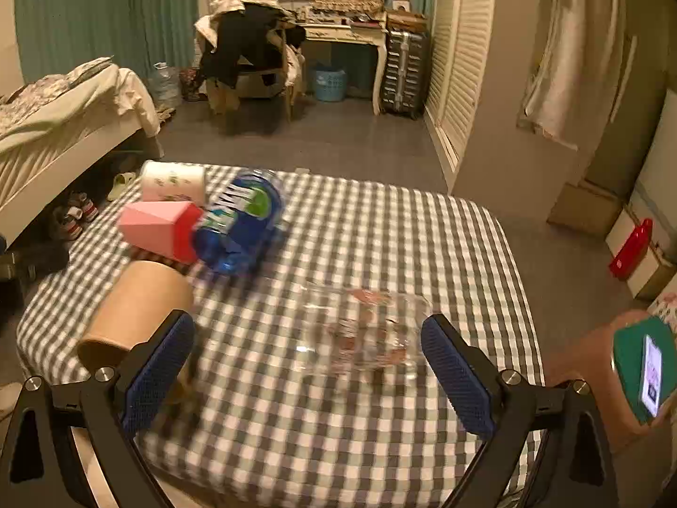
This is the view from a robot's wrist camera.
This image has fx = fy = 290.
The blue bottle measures 67 mm across.
